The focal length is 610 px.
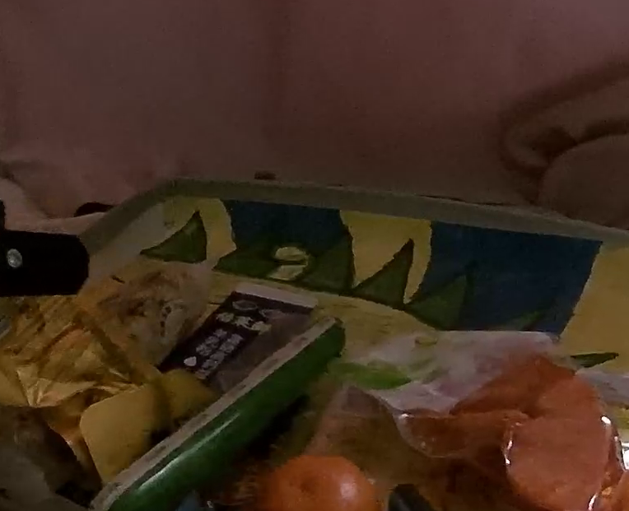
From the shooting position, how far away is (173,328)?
0.26m

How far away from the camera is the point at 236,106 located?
1.854 feet

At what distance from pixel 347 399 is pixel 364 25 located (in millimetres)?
378

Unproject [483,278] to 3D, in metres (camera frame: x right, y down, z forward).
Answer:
(0.091, 0.011, 0.323)

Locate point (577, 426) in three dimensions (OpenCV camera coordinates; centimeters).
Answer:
(7.4, 4.5, 15.5)

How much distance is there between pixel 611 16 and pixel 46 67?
1.588 ft

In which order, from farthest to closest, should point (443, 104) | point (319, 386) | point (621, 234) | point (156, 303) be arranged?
point (443, 104)
point (621, 234)
point (156, 303)
point (319, 386)

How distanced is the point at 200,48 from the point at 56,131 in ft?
0.49

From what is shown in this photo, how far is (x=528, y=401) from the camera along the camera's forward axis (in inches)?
6.66

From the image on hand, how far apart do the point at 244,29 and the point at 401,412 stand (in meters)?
0.45

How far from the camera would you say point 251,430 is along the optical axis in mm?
193

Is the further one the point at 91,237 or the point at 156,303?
the point at 91,237

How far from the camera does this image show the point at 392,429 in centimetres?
19.7

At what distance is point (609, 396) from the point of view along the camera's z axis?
0.24m

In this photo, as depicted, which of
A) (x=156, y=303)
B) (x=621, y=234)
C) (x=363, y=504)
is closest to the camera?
(x=363, y=504)

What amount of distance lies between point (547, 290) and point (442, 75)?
254 millimetres

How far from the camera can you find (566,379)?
0.17 meters

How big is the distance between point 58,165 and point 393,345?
1.189ft

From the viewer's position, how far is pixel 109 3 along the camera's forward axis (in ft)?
1.72

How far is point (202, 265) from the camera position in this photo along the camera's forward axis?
332 millimetres

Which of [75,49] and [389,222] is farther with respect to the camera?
[75,49]

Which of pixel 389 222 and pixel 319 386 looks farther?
pixel 389 222

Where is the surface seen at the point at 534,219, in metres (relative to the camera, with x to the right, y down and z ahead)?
(0.125, -0.023, 0.336)
